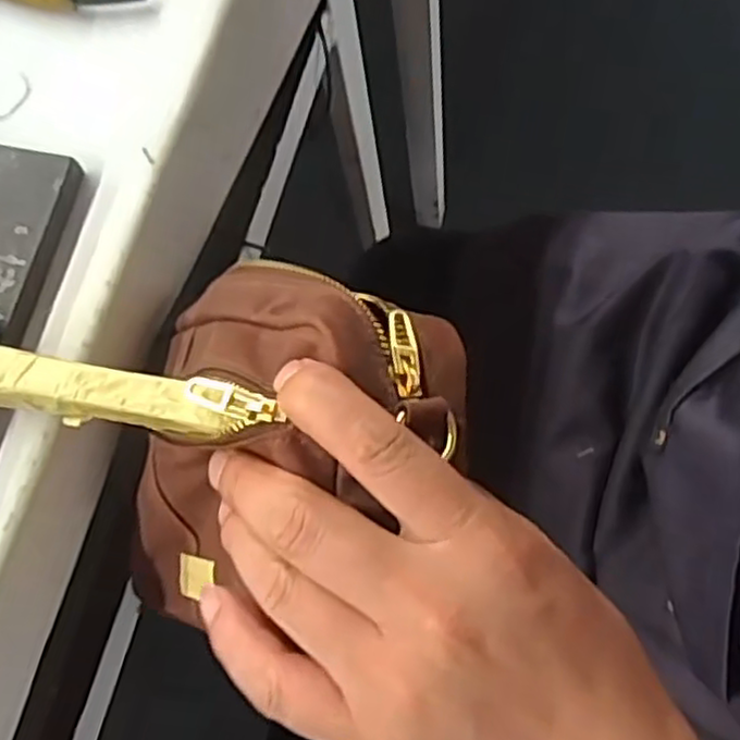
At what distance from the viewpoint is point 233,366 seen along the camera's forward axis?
0.830 feet

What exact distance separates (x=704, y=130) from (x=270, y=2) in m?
0.441

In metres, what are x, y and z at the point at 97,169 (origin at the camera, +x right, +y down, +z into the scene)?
(-0.106, -0.080, 0.307)

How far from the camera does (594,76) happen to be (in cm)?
61.7

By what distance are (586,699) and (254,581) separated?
100 mm

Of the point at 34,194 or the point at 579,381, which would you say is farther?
the point at 579,381

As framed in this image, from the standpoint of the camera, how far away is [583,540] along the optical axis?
45.1 cm

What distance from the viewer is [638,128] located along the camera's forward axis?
64.5 cm

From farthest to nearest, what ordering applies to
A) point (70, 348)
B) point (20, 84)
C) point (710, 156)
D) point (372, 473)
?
point (710, 156) > point (20, 84) > point (70, 348) > point (372, 473)

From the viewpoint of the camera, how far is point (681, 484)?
1.283ft

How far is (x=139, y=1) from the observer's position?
32.6cm

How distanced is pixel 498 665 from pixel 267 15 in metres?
0.291

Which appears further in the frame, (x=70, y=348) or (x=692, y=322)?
(x=692, y=322)

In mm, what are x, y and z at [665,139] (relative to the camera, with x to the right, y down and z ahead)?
(268, -207, 644)

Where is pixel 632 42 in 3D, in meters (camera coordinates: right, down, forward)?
(0.215, -0.265, 0.580)

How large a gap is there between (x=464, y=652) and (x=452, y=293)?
578mm

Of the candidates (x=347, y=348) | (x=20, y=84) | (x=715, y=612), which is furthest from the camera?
(x=715, y=612)

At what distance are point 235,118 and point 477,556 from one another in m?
0.228

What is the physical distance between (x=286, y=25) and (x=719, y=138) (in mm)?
439

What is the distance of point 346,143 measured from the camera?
68.8 cm

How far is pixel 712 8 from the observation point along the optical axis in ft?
1.748

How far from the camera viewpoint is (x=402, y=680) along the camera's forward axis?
202 millimetres
